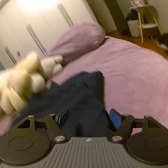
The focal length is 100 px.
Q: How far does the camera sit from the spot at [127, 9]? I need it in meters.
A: 1.731m
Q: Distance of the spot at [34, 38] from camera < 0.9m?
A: no
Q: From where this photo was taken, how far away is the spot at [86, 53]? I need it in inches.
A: 26.6in
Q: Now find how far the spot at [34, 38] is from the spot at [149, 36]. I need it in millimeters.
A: 2374mm
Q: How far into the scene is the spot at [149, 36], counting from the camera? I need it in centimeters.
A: 141.0cm
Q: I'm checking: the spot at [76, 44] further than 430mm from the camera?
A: yes
